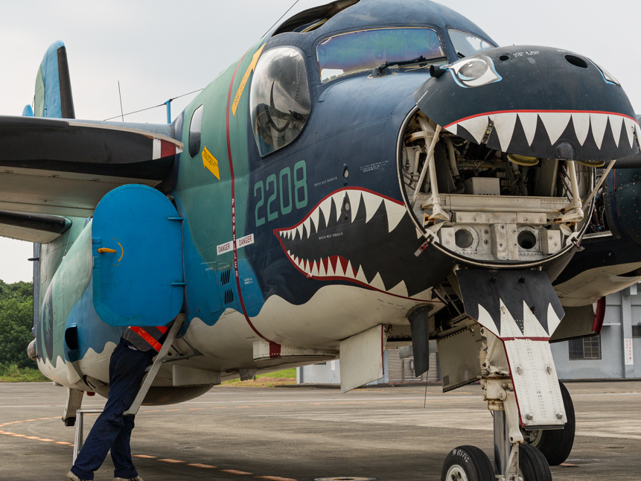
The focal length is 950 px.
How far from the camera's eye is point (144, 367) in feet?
31.5

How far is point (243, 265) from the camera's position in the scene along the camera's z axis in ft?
28.6

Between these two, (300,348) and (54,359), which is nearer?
(300,348)

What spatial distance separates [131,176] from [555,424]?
645cm

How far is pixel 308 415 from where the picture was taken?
25188 mm

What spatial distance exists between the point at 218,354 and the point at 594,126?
513cm

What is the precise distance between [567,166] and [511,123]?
89 centimetres

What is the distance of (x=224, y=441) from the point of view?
17.4 meters

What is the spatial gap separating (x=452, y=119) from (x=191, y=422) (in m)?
18.1

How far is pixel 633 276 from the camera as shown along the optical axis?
10.1 m

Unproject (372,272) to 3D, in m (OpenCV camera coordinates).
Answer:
(0.38, 0.23, 7.06)

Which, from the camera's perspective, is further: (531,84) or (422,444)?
(422,444)

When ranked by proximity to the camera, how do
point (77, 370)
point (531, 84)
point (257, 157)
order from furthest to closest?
point (77, 370)
point (257, 157)
point (531, 84)

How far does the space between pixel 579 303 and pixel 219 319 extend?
399 centimetres

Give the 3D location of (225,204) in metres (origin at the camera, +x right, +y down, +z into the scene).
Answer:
(-0.92, -0.35, 9.16)

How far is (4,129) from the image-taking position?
9616mm

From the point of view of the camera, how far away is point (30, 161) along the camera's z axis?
998cm

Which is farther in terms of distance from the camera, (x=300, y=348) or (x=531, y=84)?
(x=300, y=348)

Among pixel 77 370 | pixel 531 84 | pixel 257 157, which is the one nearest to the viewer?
pixel 531 84

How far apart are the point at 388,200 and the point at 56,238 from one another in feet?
32.4

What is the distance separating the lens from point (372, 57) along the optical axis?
7.78 meters

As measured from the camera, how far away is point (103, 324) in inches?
454

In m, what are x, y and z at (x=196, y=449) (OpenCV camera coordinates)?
(-2.06, 3.45, 15.80)
